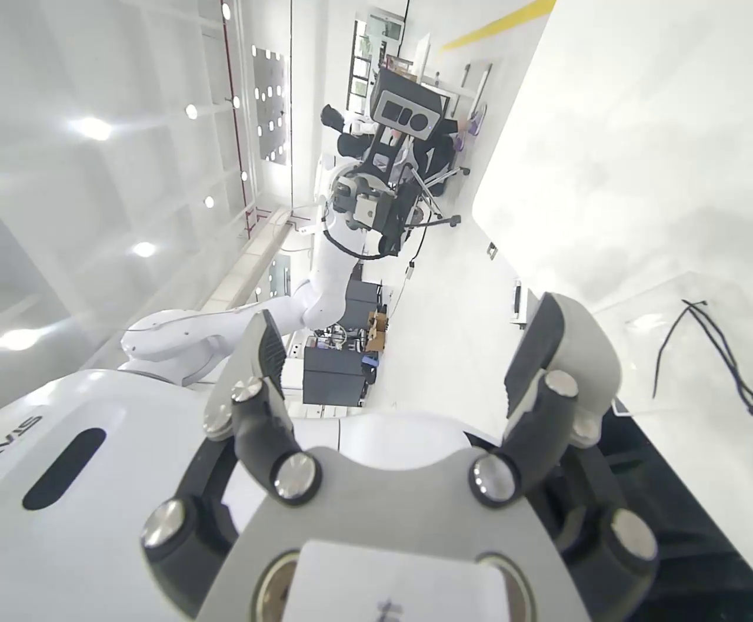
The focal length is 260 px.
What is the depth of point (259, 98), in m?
6.261
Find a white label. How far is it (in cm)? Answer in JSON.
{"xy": [338, 582], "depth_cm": 4.7}
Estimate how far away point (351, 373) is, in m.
5.176
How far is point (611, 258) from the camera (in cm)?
28.7
